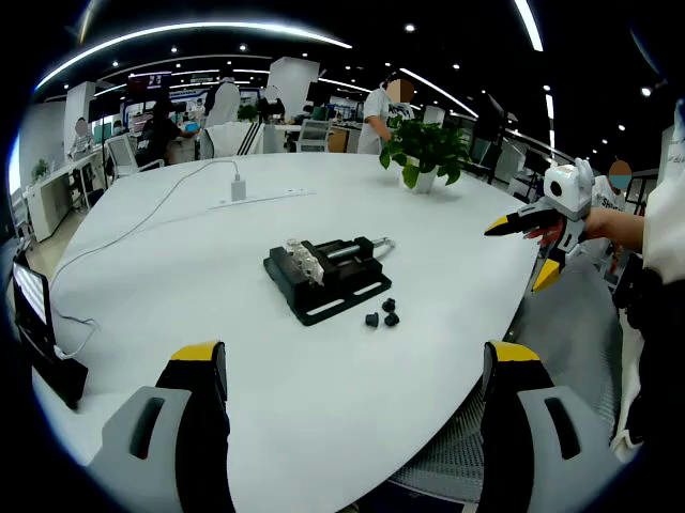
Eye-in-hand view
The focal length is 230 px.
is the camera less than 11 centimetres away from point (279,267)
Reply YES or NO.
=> NO.
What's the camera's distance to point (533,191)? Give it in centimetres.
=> Approx. 356.8 centimetres.
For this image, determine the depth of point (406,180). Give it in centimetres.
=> Approx. 77.5 centimetres.
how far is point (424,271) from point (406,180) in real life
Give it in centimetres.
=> Approx. 49.3 centimetres.
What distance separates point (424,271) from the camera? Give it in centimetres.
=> Approx. 38.0 centimetres.
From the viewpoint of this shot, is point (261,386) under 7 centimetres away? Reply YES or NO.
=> NO.
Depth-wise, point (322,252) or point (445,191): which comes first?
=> Point (322,252).
